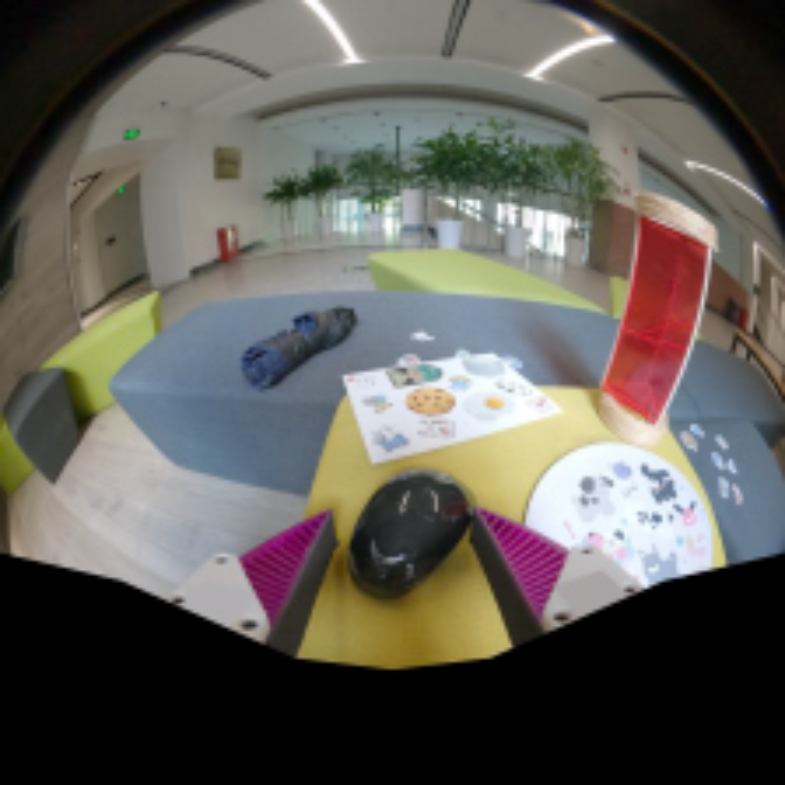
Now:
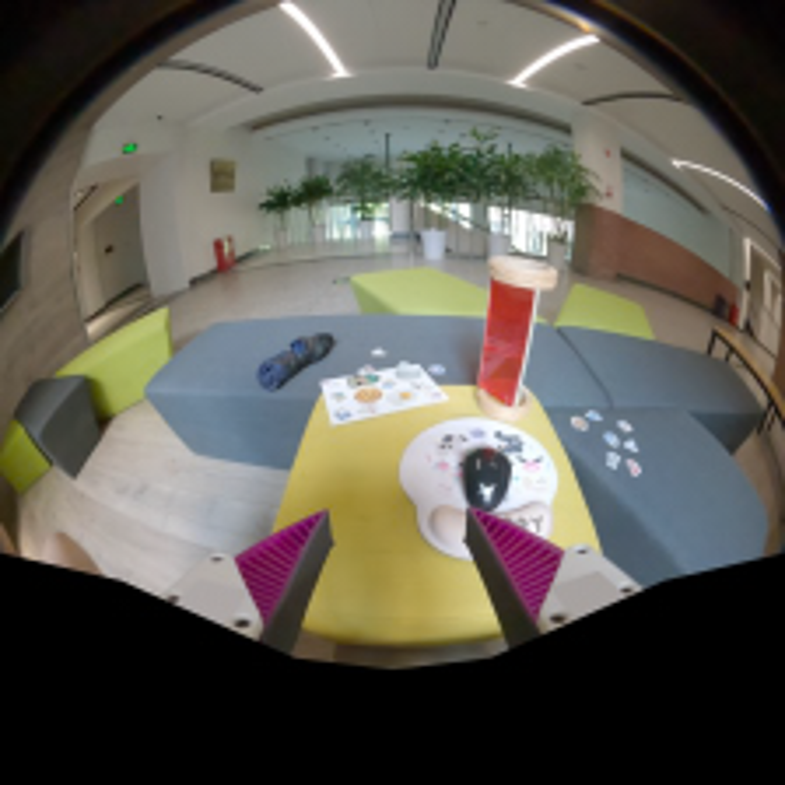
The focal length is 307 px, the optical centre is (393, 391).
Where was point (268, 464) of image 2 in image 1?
[264, 485]
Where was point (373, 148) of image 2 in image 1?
[383, 141]
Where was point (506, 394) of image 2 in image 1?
[653, 404]
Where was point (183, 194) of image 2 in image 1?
[187, 181]
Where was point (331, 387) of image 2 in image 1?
[361, 385]
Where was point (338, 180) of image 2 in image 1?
[347, 170]
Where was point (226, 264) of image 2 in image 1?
[229, 254]
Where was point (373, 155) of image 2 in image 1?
[384, 146]
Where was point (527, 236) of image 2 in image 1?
[543, 231]
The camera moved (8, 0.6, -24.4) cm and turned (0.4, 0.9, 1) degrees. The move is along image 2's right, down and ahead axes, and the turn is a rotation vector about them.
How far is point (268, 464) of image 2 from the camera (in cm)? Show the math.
Match in image 1: (264, 485)
Lens distortion: too large to triangulate
Estimated depth ≈ 92.8 cm
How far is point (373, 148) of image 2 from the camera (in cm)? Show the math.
Match in image 1: (383, 141)
Lens distortion: too large to triangulate
Estimated depth ≈ 466.0 cm
